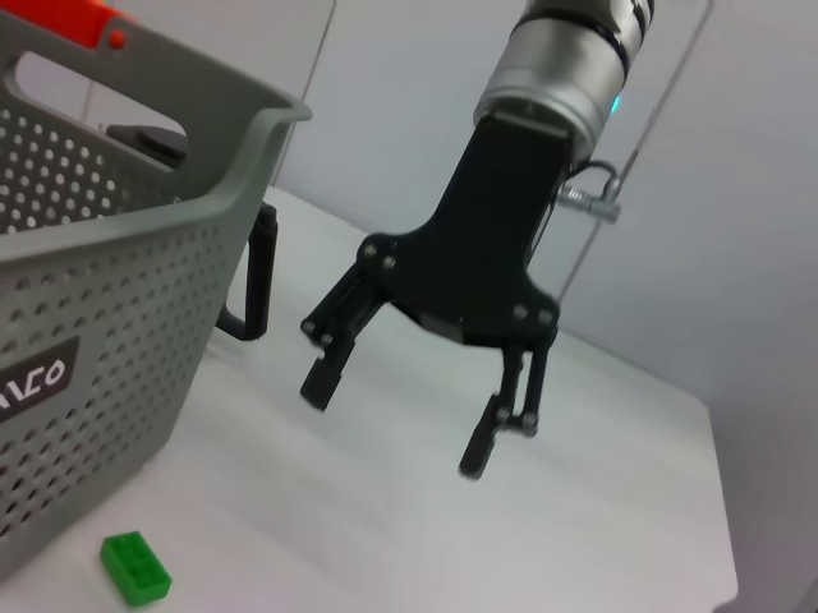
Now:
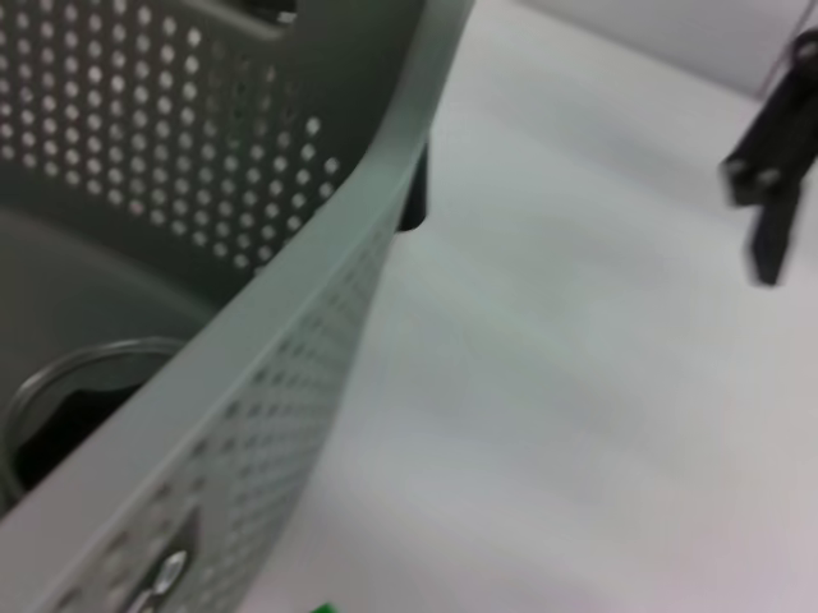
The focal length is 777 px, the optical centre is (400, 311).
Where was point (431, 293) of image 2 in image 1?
[261, 388]
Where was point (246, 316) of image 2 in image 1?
[127, 219]
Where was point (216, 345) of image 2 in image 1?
[112, 221]
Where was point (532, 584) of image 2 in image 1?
[299, 556]
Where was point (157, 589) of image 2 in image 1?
[48, 377]
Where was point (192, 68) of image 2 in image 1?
[108, 189]
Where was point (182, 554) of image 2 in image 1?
[64, 368]
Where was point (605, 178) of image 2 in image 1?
[413, 347]
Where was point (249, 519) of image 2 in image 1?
[101, 412]
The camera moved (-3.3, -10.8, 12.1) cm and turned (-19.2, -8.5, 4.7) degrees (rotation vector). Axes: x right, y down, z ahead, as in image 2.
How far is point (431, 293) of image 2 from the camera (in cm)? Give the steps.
Match in image 1: (261, 388)
Lens distortion: small
With the camera's turn undone = (261, 388) rotated by (19.2, 8.5, -4.7) degrees = (373, 131)
Parallax in y = 131 - 293 = -162 px
Pixels from centre = 131 - 311 = -180 px
Depth = (focal length · move down - pixels from centre · move ahead) / parallax = (777 · (-10.8) - (-180) · 12.1) / (-162) = (-8391.6 - (-2178)) / (-162) = -6213.6 / (-162) = 38.4 cm
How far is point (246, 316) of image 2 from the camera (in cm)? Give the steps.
Match in image 1: (127, 219)
Lens distortion: small
With the camera's turn undone = (127, 219) rotated by (19.2, 8.5, -4.7) degrees = (214, -36)
Parallax in y = -36 - 316 = -352 px
Pixels from centre = -36 - 311 = -347 px
Depth = (focal length · move down - pixels from centre · move ahead) / parallax = (777 · (-10.8) - (-347) · 12.1) / (-352) = (-8391.6 - (-4198.7)) / (-352) = -4192.9 / (-352) = 11.9 cm
